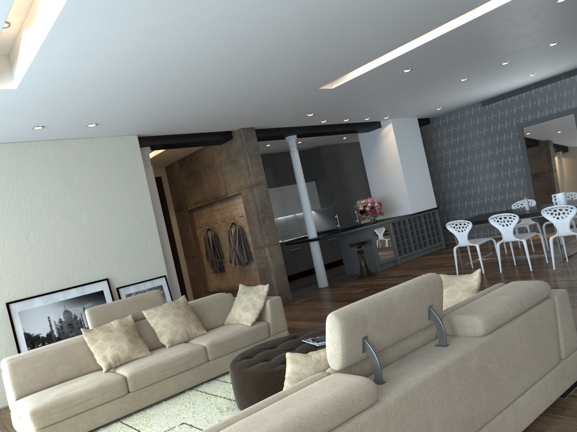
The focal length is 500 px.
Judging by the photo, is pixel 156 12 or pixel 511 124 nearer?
pixel 156 12

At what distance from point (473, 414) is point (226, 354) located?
118 inches

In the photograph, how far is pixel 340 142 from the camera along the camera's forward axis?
1259cm

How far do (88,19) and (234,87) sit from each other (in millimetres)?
2461

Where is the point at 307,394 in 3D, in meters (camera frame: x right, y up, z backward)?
(0.08, -0.69, -1.94)

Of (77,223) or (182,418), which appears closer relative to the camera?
(182,418)

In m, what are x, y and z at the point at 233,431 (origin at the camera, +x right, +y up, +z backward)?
(-0.19, -0.75, -1.74)

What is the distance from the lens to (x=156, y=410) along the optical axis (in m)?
4.27

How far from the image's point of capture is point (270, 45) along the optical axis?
4.65 meters

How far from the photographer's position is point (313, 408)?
1.81 metres

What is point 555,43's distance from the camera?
700 centimetres

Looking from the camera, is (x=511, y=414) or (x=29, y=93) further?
(x=29, y=93)

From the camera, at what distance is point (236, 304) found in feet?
17.9

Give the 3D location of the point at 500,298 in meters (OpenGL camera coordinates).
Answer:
(1.17, -0.46, -2.77)

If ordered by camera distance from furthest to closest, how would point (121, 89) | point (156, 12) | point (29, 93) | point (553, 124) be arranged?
point (553, 124)
point (121, 89)
point (29, 93)
point (156, 12)

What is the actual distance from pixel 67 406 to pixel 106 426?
386 millimetres

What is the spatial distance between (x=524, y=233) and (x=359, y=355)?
31.6 feet

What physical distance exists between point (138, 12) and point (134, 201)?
12.3ft

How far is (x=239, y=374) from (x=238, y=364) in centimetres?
20

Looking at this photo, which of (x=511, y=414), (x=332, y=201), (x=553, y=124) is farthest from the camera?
(x=332, y=201)

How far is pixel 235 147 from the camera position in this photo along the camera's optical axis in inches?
328

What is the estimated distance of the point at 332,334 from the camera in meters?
2.16

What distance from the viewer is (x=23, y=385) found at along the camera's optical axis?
426 cm
